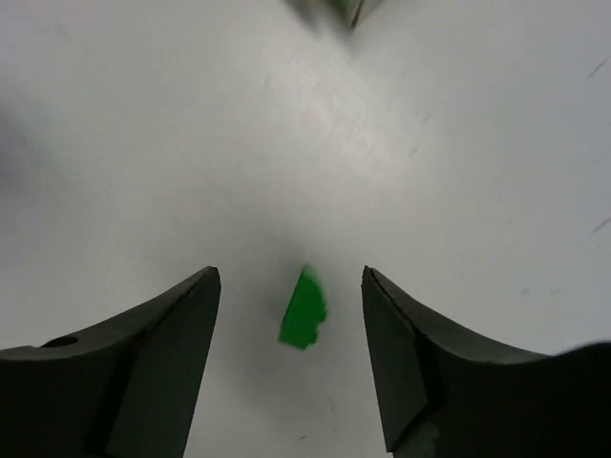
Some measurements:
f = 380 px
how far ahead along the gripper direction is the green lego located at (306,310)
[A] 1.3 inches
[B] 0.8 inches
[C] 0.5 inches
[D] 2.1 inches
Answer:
A
